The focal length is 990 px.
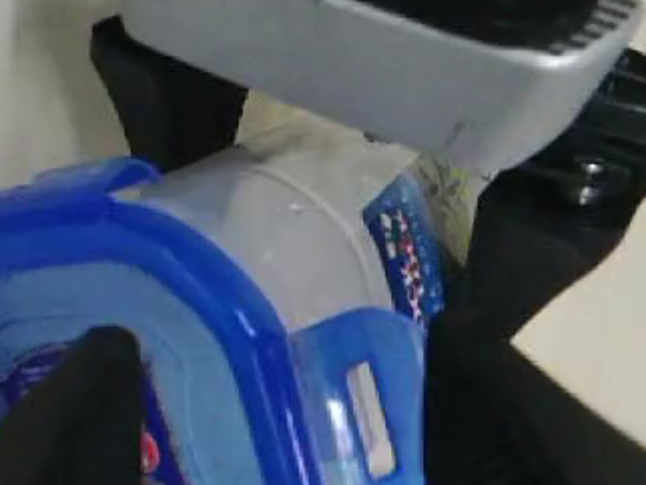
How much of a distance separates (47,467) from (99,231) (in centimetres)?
6.4

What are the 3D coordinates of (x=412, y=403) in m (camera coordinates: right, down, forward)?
(0.015, 0.027, 0.169)

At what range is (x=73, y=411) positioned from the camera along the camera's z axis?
0.298 ft

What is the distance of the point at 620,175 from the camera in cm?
19.5

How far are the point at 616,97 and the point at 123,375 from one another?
0.12 metres

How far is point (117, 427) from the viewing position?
0.337 feet

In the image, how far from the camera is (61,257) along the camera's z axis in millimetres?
144

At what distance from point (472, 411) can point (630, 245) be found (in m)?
0.30

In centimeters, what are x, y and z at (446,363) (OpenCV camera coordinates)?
(1.3, 1.3, 10.7)

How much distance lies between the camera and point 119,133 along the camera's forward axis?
0.31 m

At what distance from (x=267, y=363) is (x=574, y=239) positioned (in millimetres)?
84

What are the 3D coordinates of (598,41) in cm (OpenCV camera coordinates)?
(3.3, -2.4, 12.0)

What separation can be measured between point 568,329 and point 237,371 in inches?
10.23

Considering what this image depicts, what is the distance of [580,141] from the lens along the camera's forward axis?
190mm

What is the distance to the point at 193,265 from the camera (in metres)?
0.14

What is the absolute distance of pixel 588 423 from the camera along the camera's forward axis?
0.09 meters

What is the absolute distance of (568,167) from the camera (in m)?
0.20
